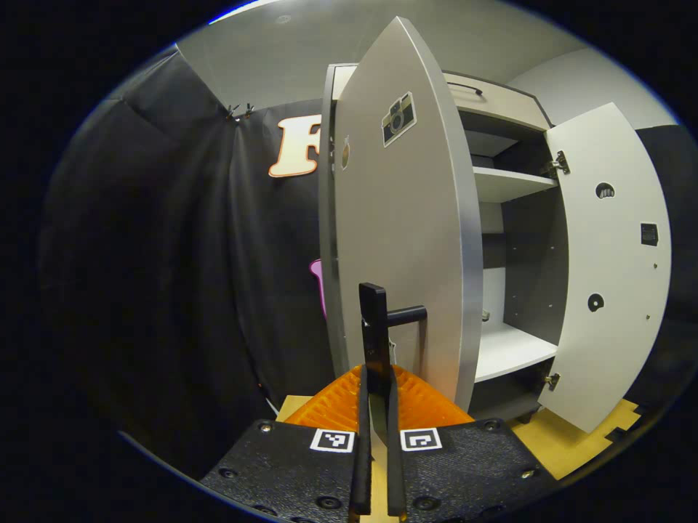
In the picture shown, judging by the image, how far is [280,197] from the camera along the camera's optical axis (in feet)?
2.386

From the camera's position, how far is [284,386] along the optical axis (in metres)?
0.796

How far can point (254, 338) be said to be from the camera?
76.4 cm

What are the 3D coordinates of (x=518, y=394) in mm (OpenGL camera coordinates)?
(483, -452, -441)

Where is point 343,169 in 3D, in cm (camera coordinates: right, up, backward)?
(-1.0, 13.2, -27.4)

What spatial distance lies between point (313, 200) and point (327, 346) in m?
0.572

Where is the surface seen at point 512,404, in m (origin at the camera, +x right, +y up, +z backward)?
(0.443, -0.464, -0.413)

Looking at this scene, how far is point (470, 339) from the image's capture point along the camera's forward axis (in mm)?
91

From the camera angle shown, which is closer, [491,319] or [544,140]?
[544,140]

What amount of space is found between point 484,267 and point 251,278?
75.6 cm

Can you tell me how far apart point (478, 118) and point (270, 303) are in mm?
844

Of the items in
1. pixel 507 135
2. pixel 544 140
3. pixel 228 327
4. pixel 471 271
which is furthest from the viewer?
pixel 228 327

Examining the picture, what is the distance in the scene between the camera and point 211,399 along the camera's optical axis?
48.4 cm

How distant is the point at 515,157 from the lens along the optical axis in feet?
1.479

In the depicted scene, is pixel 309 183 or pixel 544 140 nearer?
pixel 544 140

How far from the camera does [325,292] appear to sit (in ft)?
1.048

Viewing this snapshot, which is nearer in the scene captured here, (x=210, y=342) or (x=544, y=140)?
(x=544, y=140)

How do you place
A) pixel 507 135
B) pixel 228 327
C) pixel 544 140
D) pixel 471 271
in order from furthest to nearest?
pixel 228 327
pixel 507 135
pixel 544 140
pixel 471 271

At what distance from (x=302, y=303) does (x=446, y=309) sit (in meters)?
0.701

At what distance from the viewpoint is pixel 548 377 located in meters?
0.344

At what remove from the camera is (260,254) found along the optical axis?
74.1cm

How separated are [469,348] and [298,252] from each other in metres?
0.696

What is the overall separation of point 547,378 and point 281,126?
122.3 centimetres
